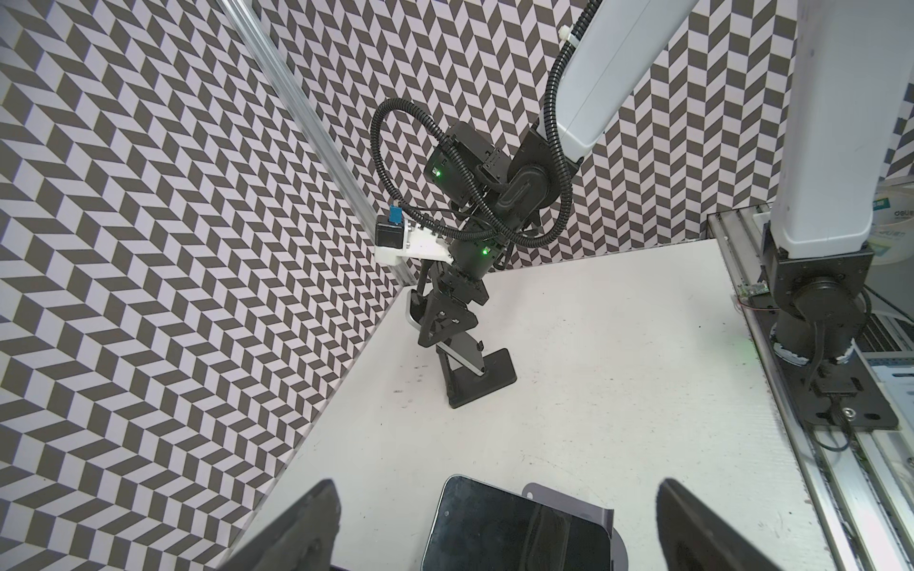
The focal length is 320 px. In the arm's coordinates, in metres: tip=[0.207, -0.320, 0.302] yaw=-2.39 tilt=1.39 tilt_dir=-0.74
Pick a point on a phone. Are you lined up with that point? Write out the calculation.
Phone: at (493, 530)
Where the gripper would land, going straight down: below the image
Offset right in the image ≈ -0.067 m
Offset up in the image ≈ 0.057 m
Image right, in the arm's axes = (cos(yaw), sin(yaw)) = (cos(-2.39), sin(-2.39)) = (-0.731, -0.683)
Image up, in the arm's axes = (-sin(yaw), cos(yaw)) = (0.683, -0.731)
Move = offset right × image right + offset up × image up = -0.067 × (-0.731, -0.683) + 0.057 × (0.683, -0.731) = (0.088, 0.004) m
New position = tip + move = (0.207, -0.320) + (0.088, 0.004) = (0.295, -0.316) m
Length of the move = √(0.088² + 0.004²) = 0.088 m
Lined up (within 0.02 m)? 0.088 ≥ 0.02, so no
